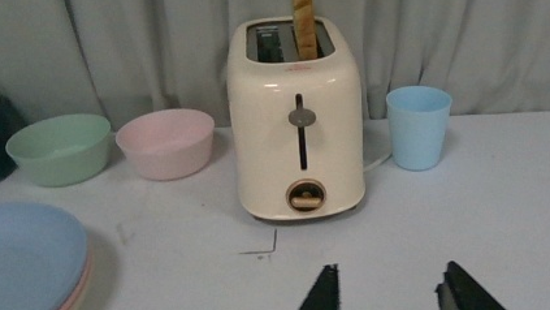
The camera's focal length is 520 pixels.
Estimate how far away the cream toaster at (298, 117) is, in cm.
50.0
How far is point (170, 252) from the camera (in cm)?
51.3
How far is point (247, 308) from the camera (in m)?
0.446
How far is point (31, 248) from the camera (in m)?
0.512
